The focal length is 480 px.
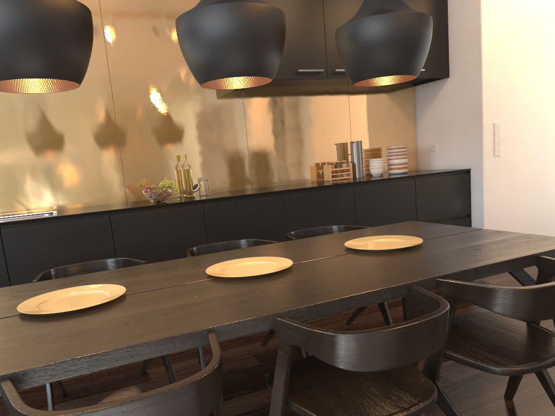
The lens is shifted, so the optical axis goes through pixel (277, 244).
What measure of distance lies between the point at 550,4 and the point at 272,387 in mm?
4602

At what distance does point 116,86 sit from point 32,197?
1048 millimetres

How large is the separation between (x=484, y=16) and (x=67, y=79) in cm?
376

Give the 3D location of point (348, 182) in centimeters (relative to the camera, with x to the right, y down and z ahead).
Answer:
(58, -50, 390)

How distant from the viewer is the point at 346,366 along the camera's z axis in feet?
3.98

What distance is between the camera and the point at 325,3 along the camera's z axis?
3821mm

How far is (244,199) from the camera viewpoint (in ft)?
11.5

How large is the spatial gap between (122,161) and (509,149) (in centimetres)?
338

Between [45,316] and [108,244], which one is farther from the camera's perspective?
[108,244]

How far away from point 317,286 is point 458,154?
3393mm

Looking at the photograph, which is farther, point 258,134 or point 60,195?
point 258,134

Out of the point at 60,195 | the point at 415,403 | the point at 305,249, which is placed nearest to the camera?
the point at 415,403

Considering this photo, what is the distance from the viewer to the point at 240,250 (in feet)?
7.94

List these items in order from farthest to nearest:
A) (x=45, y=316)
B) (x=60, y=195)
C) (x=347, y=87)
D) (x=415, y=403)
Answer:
1. (x=347, y=87)
2. (x=60, y=195)
3. (x=45, y=316)
4. (x=415, y=403)

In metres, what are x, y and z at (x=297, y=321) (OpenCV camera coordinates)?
(0.05, 0.21, 1.31)

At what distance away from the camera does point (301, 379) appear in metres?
1.54

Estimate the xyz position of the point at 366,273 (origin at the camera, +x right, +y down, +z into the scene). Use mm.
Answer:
(321, 107, 1728)

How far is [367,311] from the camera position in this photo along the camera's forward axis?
3405 millimetres

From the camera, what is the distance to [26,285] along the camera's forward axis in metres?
2.04

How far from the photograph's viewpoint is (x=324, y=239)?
2.54 metres

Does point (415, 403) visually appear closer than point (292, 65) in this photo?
Yes

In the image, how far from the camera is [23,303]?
5.50 feet

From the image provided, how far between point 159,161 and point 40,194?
3.02ft
